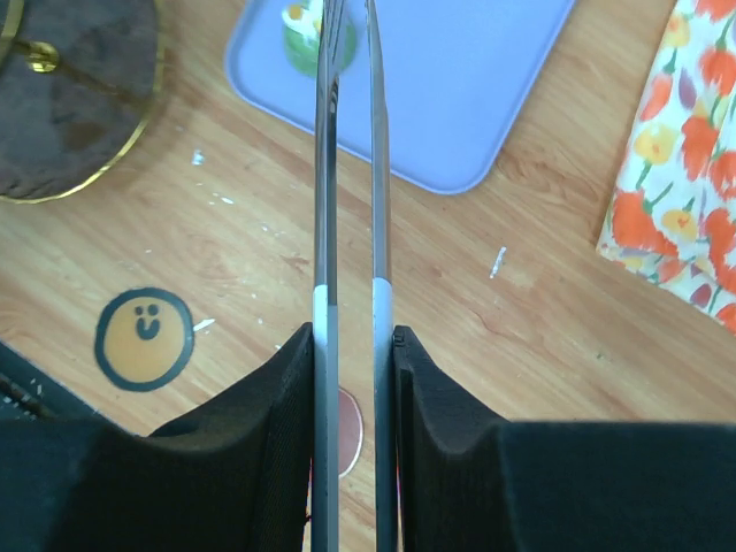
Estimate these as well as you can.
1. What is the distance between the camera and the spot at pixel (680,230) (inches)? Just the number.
13.2
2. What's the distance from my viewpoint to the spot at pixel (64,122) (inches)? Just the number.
12.9
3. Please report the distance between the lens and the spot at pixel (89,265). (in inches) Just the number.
16.3
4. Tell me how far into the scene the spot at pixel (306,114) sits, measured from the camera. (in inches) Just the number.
15.2
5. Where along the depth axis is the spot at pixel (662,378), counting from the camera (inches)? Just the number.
14.8
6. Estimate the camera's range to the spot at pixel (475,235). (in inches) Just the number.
15.1
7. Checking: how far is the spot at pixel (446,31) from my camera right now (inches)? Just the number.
14.7
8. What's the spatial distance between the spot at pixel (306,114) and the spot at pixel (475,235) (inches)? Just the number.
6.4
